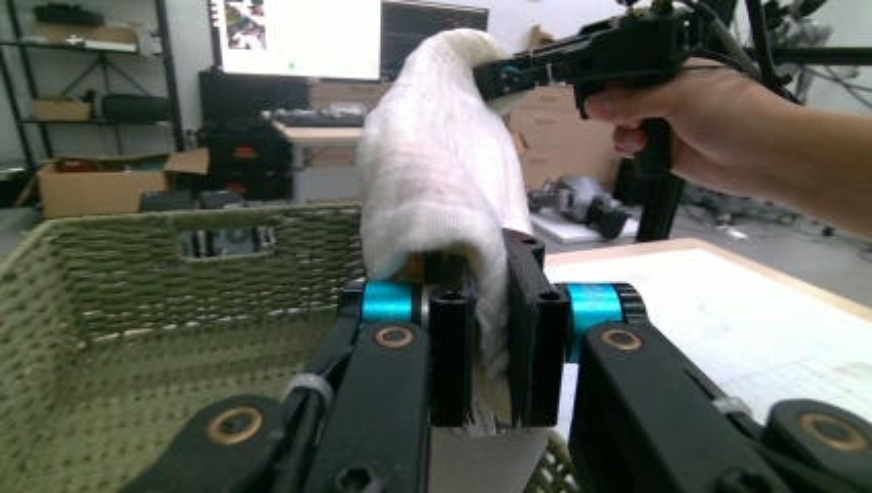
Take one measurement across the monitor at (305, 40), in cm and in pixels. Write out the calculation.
Physical size: about 58.1 cm
Edge pixels: (212, 40), (379, 40)
Apparent size = 379 - 212 = 167 px
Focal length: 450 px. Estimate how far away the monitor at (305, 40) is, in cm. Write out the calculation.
Distance from the camera = focal length * physical size / apparent size = 450 * 58.1 / 167 = 156.6 cm
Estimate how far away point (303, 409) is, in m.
0.061
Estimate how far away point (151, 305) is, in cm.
40.3
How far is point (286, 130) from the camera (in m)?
1.508
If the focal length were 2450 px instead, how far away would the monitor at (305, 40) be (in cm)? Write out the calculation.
Distance from the camera = focal length * physical size / apparent size = 2450 * 58.1 / 167 = 852.4 cm
